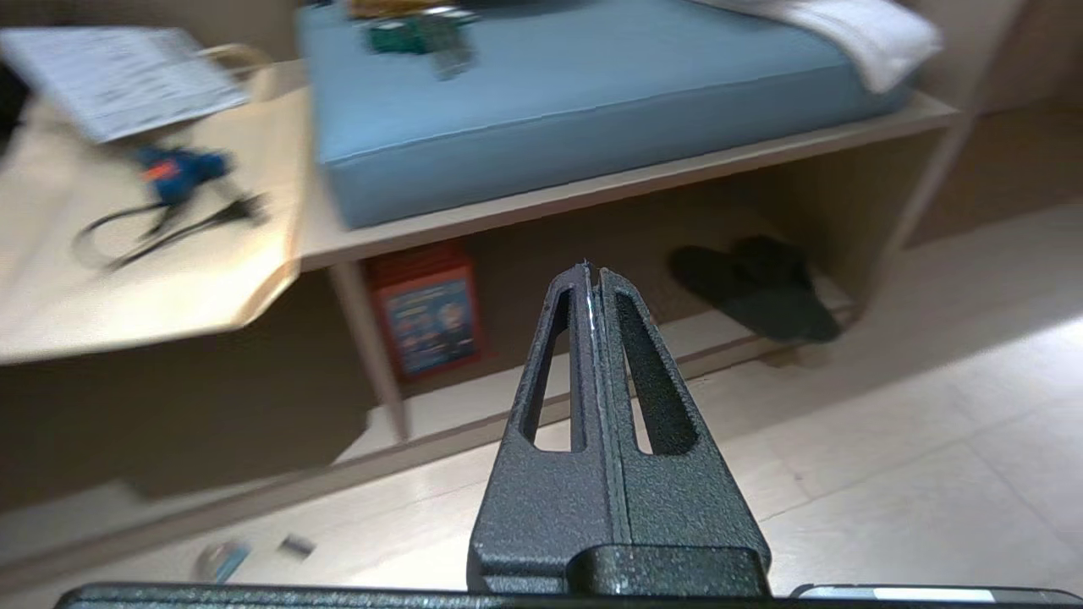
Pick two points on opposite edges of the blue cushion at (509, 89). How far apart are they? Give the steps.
Actual span ≈ 58.2 cm
Edge pixels: (315, 120), (826, 41)
Span in pixels = √((826 - 315)² + (120 - 41)²) = 517 px
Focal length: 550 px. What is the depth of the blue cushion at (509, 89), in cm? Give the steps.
Distance = focal length × actual span / span in pixels = 550 × 58.2 / 517 = 61.9 cm
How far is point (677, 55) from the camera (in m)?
0.621
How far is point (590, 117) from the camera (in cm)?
57.0
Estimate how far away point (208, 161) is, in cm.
61.7
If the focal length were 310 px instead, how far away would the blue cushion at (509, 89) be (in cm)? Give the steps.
Distance = focal length × actual span / span in pixels = 310 × 58.2 / 517 = 34.9 cm
